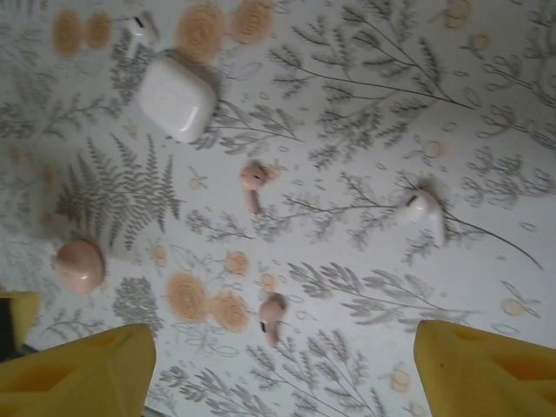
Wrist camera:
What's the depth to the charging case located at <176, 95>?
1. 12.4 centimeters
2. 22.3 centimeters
2

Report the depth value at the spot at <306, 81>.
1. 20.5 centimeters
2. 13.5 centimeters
1

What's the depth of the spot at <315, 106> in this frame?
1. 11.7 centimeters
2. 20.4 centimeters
2

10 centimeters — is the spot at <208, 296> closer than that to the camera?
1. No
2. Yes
1

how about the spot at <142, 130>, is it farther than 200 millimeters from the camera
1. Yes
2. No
1

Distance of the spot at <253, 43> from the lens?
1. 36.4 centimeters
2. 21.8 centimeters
2

